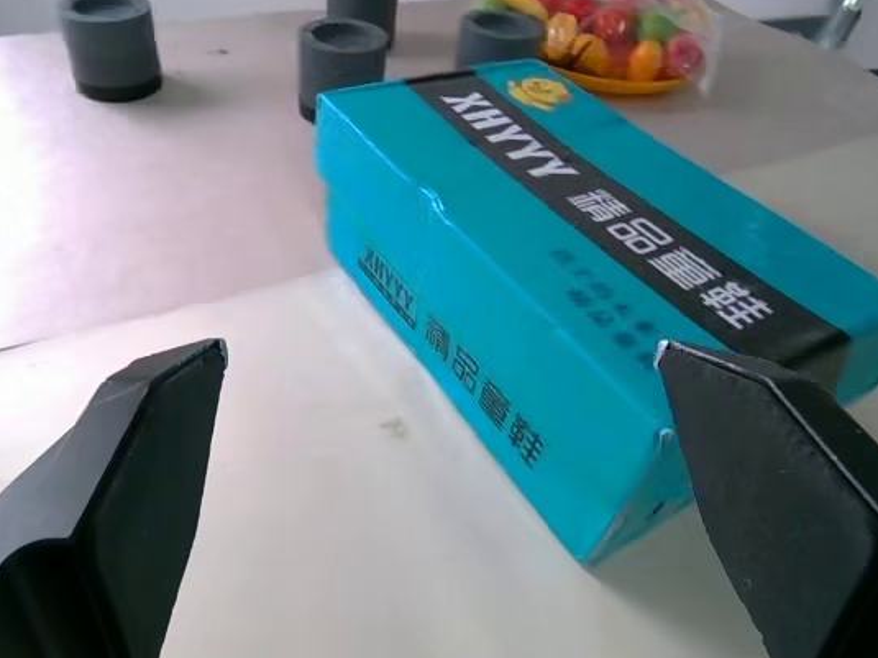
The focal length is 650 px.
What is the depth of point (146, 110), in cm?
48.2
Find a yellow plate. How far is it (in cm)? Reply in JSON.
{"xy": [640, 84], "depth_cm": 52.9}
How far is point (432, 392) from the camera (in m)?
0.292
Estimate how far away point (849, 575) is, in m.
0.062
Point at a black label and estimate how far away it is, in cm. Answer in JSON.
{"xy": [757, 320], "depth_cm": 21.4}
